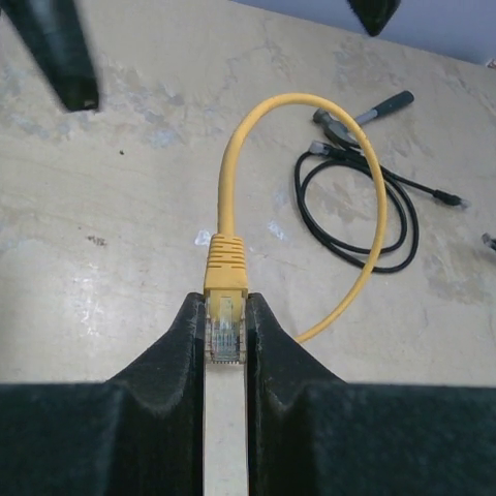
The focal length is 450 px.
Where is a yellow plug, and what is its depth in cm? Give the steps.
Pixel: (227, 268)
Edges: (205, 297), (245, 299)
Apparent span = sqrt((245 - 205)**2 + (299 - 297)**2) = 40 px
Real span ~ 1.2 cm
Distance from the camera = focal length * real span / apparent span = 450 * 1.2 / 40 = 13.5 cm
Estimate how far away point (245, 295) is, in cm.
13.6
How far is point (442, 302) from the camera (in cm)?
43.6
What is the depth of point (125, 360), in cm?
31.4
